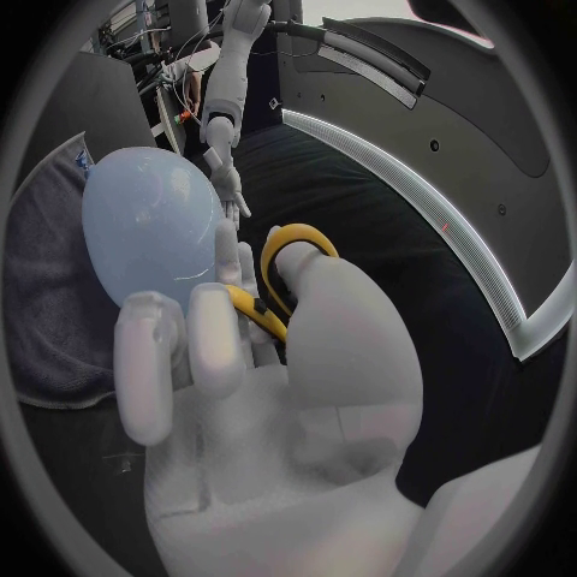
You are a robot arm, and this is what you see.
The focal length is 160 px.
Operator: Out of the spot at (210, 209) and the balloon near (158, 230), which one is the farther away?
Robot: spot at (210, 209)
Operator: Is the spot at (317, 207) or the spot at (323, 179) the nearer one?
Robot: spot at (317, 207)
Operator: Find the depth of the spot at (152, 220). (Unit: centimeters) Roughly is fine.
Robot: 11
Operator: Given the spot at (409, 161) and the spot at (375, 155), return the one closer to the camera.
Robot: spot at (409, 161)
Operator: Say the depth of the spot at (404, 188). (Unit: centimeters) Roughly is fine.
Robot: 119
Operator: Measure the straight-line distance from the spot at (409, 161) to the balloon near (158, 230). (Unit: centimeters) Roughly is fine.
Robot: 177
